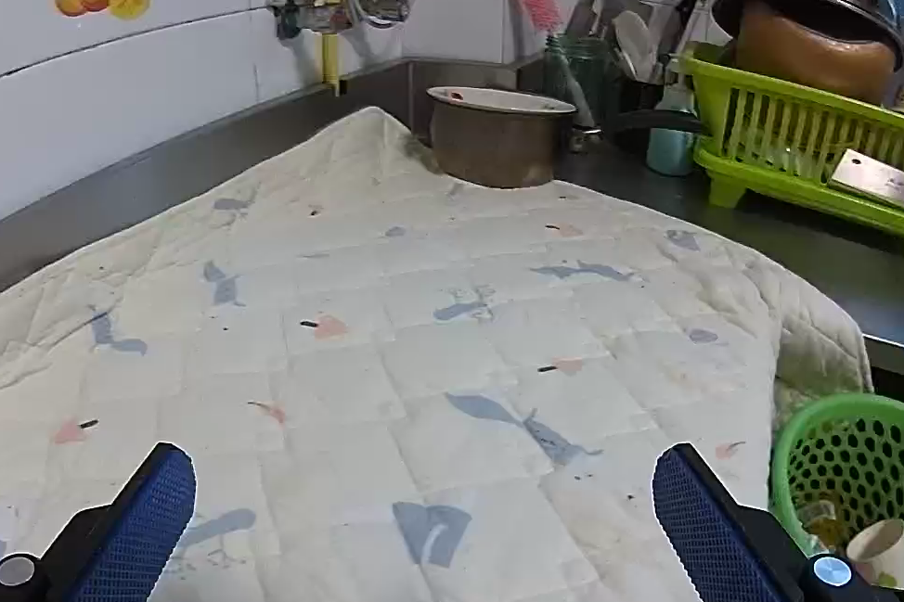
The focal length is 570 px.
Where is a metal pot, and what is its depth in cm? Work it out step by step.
Pixel: (498, 134)
Edges: (430, 129), (563, 147)
Size in the image = √((563 - 430)² + (147 - 129)²) = 134 px
True size ≈ 16.0 cm
Distance = focal length × true size / size in the image = 570 × 16.0 / 134 = 68.1 cm
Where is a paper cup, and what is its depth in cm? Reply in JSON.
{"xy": [883, 551], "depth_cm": 37.2}
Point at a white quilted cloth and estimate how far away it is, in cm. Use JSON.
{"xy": [325, 392], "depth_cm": 36.7}
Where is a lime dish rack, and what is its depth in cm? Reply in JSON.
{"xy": [828, 144], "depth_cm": 53.5}
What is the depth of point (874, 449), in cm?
43.0
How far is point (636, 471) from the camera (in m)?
0.302
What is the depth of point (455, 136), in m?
0.653
